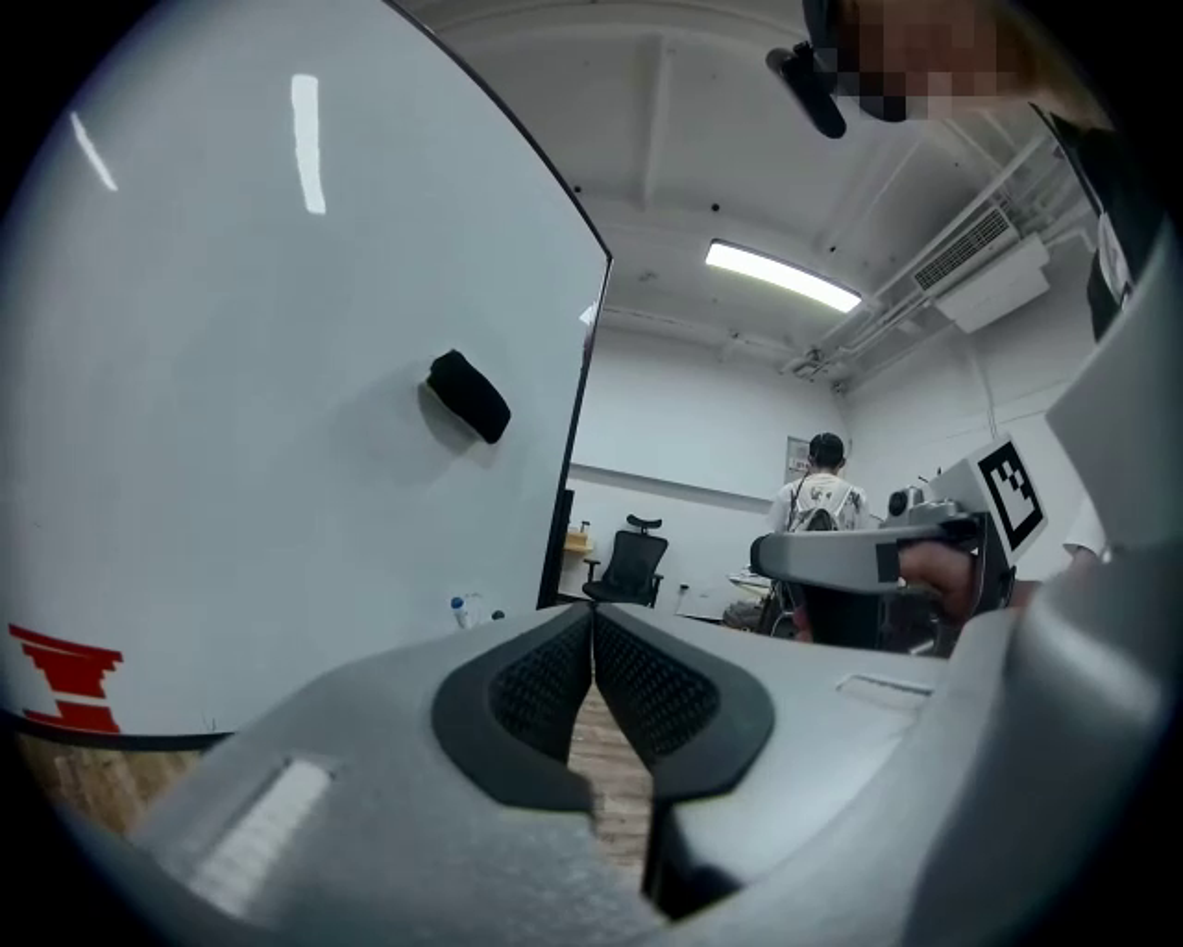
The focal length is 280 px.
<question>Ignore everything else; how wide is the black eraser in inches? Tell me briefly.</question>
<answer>2.2 inches, roughly.</answer>
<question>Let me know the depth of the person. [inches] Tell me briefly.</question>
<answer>42.2 inches, roughly.</answer>
